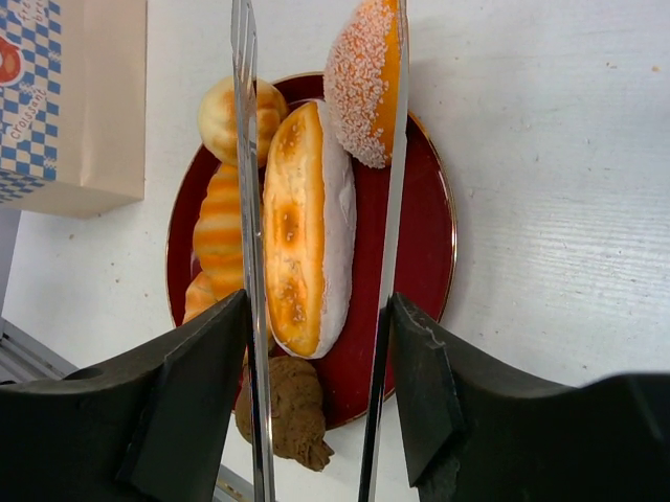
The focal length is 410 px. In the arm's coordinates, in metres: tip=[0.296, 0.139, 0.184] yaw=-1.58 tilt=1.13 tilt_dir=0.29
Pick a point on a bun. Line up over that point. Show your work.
Bun: at (310, 194)
Where the gripper would land: (454, 312)
Offset right in the image: about -0.091 m
Offset up in the image: about 0.088 m
Image right, in the arm's axes = (cos(yaw), sin(yaw)) = (cos(-1.58), sin(-1.58)) = (-0.009, -1.000)
Image up, in the arm's axes = (-sin(yaw), cos(yaw)) = (1.000, -0.009)
Move = offset right * image right + offset up * image up = -0.091 * (-0.009, -1.000) + 0.088 * (1.000, -0.009) = (0.089, 0.090) m
Target = tip + move = (0.296, 0.139) + (0.089, 0.090) = (0.385, 0.229) m
Length of the move = sqrt(0.089^2 + 0.090^2) = 0.127 m
Lined up already (within 0.02 m)? 0.127 >= 0.02, so no
